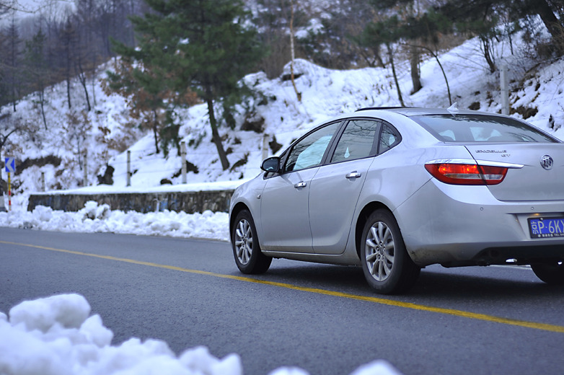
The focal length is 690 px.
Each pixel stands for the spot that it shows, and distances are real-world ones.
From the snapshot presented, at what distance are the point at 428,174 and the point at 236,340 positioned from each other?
2060mm

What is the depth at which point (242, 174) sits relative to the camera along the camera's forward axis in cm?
3277

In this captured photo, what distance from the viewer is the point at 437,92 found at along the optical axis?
2525cm

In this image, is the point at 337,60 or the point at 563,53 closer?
the point at 563,53

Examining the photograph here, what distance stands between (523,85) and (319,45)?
28551mm

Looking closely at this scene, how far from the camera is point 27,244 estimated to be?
547 inches

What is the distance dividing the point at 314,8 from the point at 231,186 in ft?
92.7

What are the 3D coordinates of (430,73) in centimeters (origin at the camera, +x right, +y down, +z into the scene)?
(677, -520, 3114)

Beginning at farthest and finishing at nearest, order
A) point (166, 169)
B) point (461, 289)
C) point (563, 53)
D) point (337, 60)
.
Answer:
point (337, 60) → point (166, 169) → point (563, 53) → point (461, 289)

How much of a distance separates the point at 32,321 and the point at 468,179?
3.29 metres

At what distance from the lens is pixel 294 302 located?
5976 millimetres

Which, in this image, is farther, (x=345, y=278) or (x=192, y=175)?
(x=192, y=175)

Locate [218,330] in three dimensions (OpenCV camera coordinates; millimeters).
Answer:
(-441, 1003, 4849)

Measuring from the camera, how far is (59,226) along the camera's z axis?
2041 centimetres

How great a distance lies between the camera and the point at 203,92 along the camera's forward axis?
35174 mm

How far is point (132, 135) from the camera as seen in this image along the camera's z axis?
55773 mm

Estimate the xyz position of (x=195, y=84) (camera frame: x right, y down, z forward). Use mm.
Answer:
(-4338, -5216, 34805)

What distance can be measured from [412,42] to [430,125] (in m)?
22.1

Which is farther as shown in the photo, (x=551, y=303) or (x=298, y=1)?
(x=298, y=1)

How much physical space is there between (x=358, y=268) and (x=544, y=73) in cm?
1262

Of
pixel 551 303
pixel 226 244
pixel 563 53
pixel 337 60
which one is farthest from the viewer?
pixel 337 60

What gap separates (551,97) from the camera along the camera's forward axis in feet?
56.0

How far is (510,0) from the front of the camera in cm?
1855
